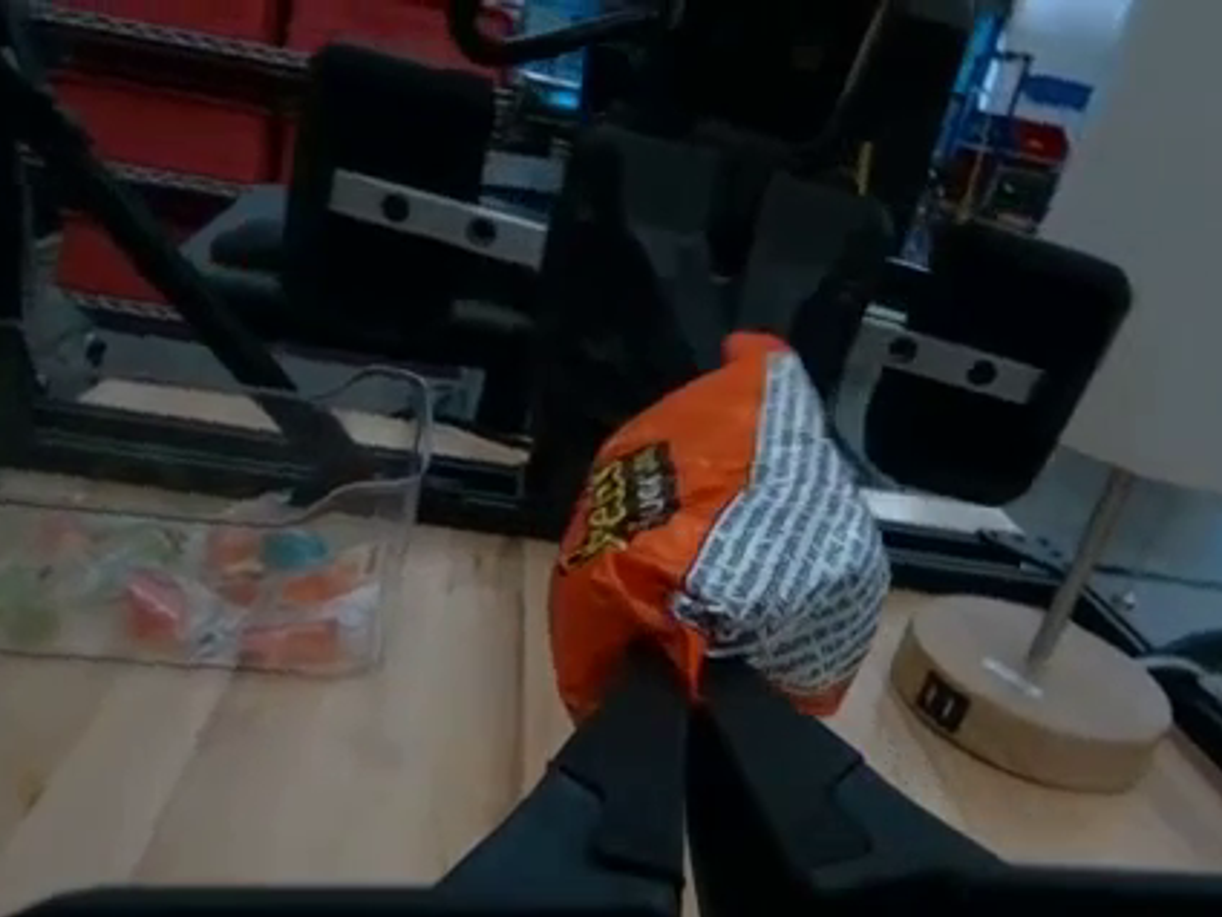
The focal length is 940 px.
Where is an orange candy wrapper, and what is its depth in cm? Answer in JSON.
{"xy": [721, 557], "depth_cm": 10.5}
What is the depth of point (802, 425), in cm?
12.3
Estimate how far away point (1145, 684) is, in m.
0.513
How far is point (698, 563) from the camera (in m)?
0.104
